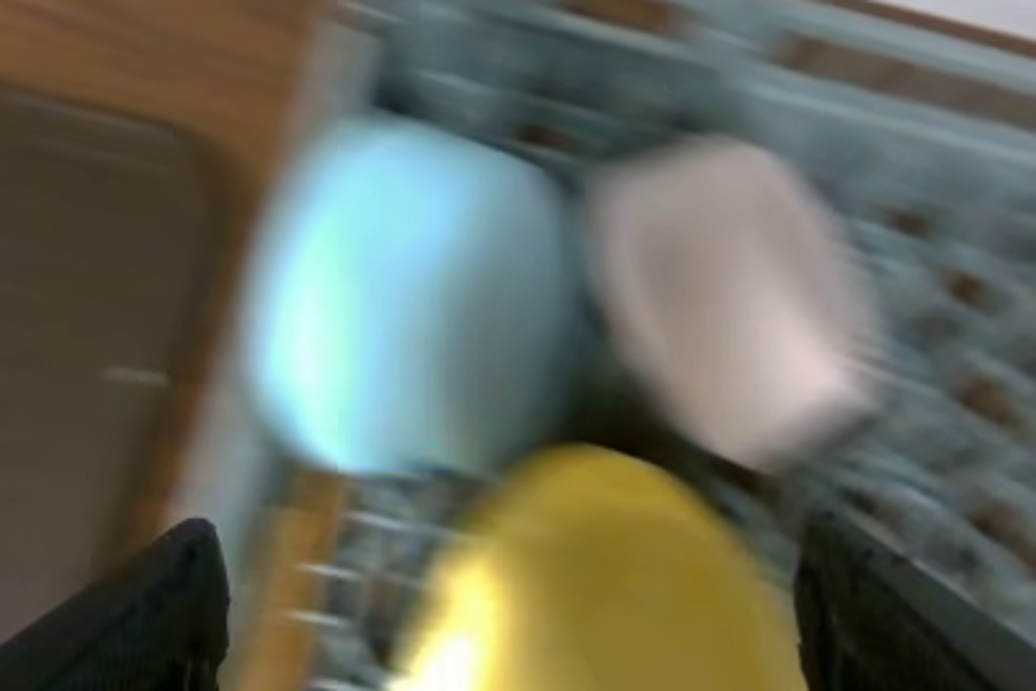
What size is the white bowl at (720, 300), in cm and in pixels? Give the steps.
Actual size ≈ 11.3 cm
Opposite edges: (655, 150), (811, 447)
Apparent size = sqrt((811 - 655)^2 + (447 - 150)^2) = 335 px
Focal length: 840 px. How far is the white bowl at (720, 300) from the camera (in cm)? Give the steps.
Distance from the camera = focal length * actual size / apparent size = 840 * 11.3 / 335 = 28.3 cm
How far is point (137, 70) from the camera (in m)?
0.375
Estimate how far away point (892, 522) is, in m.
0.337
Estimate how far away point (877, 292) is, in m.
0.383
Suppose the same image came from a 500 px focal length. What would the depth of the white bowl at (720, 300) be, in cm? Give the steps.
Distance from the camera = focal length * actual size / apparent size = 500 * 11.3 / 335 = 16.9 cm
